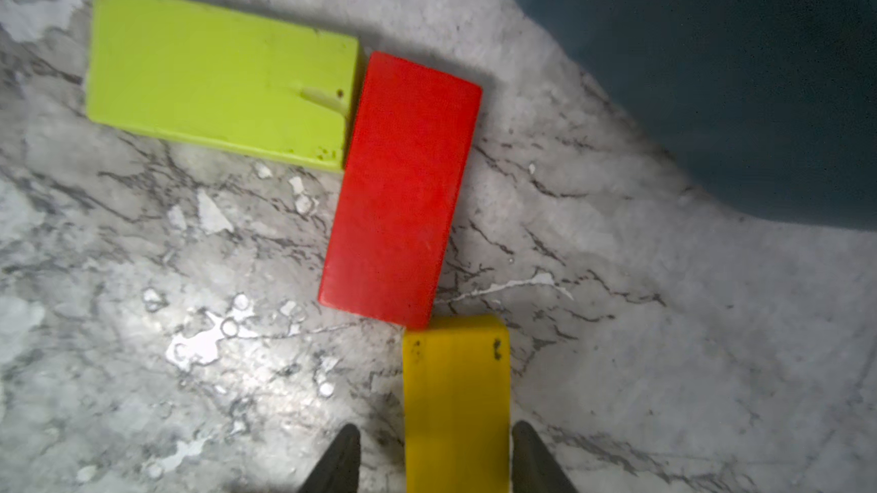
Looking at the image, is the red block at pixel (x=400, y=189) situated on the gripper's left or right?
left

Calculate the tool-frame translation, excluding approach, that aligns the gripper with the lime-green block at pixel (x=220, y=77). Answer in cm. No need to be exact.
5 left, then 9 up

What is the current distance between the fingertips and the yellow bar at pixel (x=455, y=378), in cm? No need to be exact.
2

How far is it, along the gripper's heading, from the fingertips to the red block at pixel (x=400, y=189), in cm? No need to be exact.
2

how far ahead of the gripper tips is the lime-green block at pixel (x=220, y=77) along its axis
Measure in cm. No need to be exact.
3

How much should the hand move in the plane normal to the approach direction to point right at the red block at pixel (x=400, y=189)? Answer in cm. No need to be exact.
1 left, then 6 up

